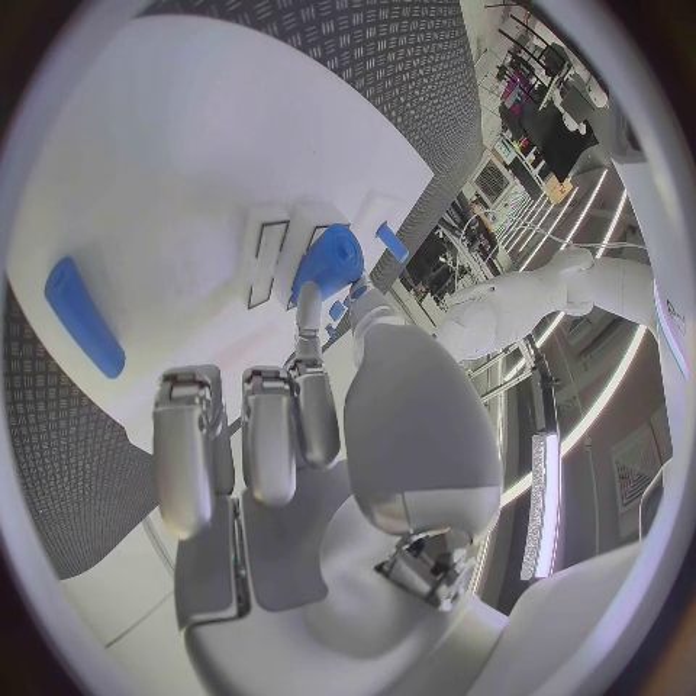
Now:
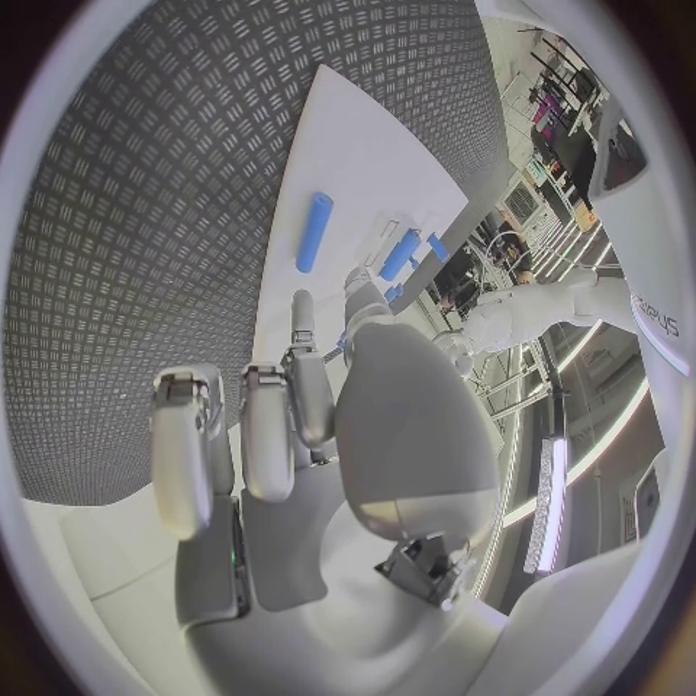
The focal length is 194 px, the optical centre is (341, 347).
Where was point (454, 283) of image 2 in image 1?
[427, 269]
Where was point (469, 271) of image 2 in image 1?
[442, 256]
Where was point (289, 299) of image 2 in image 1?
[152, 382]
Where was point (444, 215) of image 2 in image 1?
[399, 195]
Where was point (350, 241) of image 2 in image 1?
[208, 279]
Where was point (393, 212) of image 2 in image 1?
[286, 204]
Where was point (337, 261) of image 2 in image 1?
[202, 314]
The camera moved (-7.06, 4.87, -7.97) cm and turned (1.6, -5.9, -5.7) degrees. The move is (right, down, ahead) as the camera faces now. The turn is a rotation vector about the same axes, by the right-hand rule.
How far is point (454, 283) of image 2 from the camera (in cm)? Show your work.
Match in image 1: (427, 269)
Lens distortion: too large to triangulate
Depth by eye ≈ 165.7 cm
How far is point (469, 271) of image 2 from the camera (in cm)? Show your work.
Match in image 1: (442, 256)
Lens distortion: too large to triangulate
Depth by eye ≈ 153.5 cm
